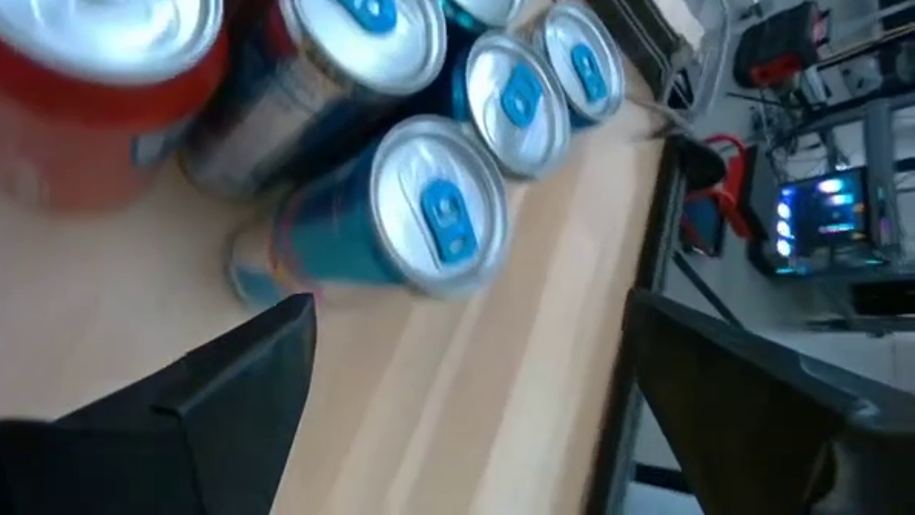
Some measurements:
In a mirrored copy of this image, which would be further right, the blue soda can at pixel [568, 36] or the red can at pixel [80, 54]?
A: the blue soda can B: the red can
B: the red can
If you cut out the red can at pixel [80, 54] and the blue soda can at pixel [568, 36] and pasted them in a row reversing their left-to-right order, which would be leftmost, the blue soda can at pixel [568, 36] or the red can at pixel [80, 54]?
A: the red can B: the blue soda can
B: the blue soda can
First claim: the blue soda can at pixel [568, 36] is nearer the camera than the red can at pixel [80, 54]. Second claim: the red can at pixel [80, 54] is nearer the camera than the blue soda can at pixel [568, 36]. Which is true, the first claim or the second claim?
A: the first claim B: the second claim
B: the second claim
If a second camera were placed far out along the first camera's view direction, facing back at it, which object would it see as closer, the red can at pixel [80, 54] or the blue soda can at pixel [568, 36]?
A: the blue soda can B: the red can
A: the blue soda can
